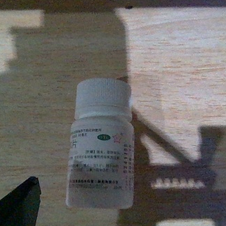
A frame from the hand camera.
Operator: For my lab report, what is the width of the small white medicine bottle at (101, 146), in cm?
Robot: 2.8
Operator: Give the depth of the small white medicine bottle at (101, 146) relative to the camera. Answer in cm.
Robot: 11.8
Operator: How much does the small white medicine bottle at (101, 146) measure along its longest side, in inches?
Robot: 2.2
